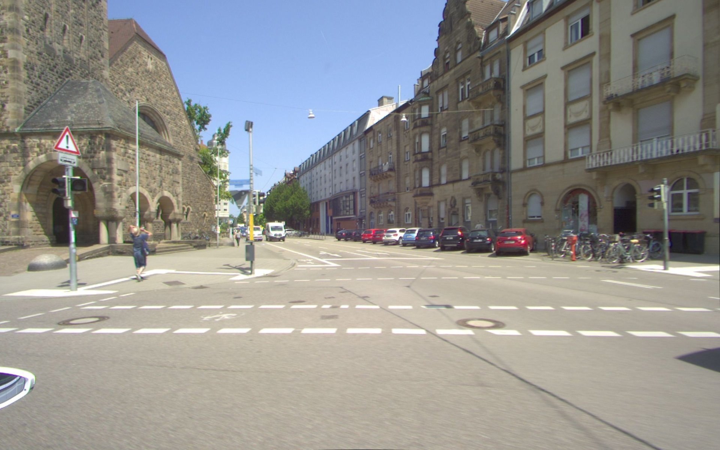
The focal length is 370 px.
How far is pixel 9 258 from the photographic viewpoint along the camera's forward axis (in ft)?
59.8

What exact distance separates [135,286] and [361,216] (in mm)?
49313

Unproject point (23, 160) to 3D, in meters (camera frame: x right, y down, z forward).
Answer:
(-18.86, -3.83, 20.58)

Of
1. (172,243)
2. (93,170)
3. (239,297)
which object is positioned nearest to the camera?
(239,297)

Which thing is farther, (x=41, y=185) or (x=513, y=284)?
(x=41, y=185)

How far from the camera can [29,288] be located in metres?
11.2

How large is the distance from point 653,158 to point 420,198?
75.2 ft

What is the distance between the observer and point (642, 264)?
15.3 metres

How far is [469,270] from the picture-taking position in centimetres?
1457

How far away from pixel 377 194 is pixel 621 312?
4289cm

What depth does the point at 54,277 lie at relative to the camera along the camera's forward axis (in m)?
13.2

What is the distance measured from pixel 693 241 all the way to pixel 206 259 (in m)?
23.6

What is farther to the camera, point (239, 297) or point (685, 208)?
point (685, 208)

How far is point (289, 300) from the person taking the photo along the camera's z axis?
8.81m

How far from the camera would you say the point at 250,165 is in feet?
48.0

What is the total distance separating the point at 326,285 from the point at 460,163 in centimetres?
2697

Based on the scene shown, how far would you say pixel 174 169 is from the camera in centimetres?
2613

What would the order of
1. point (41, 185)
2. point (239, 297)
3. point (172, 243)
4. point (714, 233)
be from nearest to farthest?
point (239, 297) → point (714, 233) → point (41, 185) → point (172, 243)

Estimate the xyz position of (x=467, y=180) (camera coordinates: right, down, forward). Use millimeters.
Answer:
(9750, -4453, 33586)

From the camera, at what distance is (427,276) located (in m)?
13.1

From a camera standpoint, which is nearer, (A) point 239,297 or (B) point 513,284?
(A) point 239,297

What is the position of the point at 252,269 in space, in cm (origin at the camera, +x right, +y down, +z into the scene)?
(-426, 143, 1460)

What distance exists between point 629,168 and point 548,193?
582cm
